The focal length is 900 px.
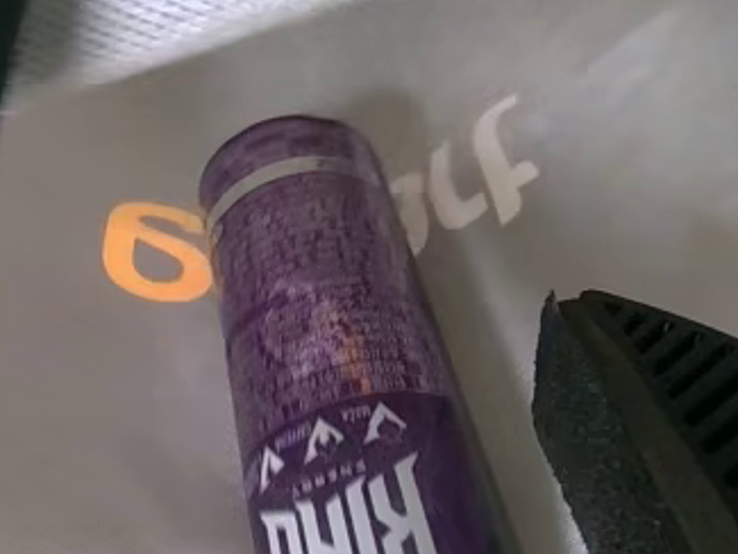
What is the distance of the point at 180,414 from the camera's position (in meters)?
0.235

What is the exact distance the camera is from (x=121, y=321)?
0.825 ft

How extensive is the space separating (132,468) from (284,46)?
0.510 feet

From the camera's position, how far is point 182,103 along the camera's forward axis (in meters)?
0.306

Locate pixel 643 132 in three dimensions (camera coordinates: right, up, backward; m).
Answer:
(0.069, 0.037, -0.232)

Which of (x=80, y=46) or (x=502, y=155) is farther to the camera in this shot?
(x=502, y=155)

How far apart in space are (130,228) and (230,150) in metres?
0.050

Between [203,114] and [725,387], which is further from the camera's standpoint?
[203,114]

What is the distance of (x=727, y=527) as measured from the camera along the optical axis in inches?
2.95

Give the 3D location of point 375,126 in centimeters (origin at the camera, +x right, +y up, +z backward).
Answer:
(0.2, 4.6, -27.5)

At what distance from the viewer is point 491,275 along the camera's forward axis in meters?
0.243

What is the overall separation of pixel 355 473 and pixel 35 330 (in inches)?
4.38

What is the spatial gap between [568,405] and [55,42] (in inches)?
2.77

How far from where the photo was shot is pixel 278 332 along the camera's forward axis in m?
0.201

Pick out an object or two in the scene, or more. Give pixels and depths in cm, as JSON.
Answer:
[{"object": "purple can", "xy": [355, 403], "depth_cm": 18.3}]

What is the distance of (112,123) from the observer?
0.998ft

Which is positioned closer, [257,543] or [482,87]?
[257,543]

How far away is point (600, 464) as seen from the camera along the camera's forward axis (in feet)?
0.318
